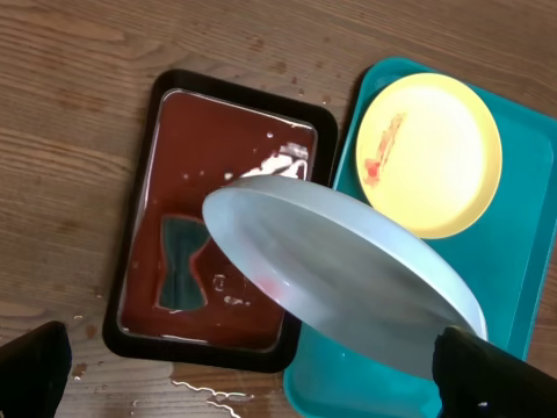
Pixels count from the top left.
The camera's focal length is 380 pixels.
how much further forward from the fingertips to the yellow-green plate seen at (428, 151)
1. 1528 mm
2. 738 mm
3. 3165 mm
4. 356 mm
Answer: 4. 356 mm
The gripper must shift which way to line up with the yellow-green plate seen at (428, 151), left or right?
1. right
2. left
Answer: 1. right
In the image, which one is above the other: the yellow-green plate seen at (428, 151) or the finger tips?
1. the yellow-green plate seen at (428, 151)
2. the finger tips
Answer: 1. the yellow-green plate seen at (428, 151)
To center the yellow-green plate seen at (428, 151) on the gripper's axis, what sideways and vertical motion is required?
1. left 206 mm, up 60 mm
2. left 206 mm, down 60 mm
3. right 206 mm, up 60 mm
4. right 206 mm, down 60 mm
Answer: 4. right 206 mm, down 60 mm
